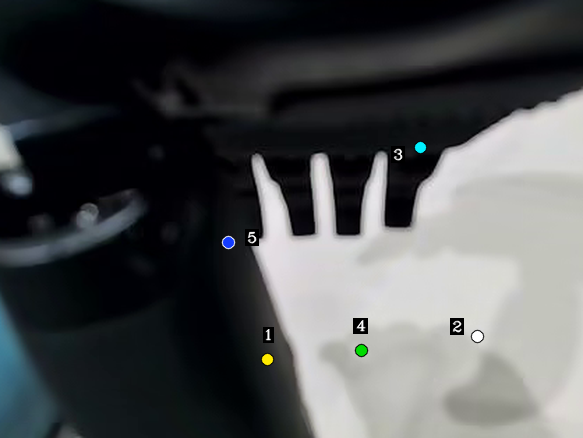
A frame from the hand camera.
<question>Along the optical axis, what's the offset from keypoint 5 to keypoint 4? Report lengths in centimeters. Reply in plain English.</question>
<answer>It's 18.5cm farther away.</answer>
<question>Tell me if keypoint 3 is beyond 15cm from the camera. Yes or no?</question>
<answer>No</answer>
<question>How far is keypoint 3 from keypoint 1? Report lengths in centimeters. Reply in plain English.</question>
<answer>Best guess: 4.4cm.</answer>
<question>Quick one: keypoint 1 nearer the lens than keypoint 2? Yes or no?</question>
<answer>Yes</answer>
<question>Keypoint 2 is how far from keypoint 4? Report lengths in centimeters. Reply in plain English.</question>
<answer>It comes to 7.0cm.</answer>
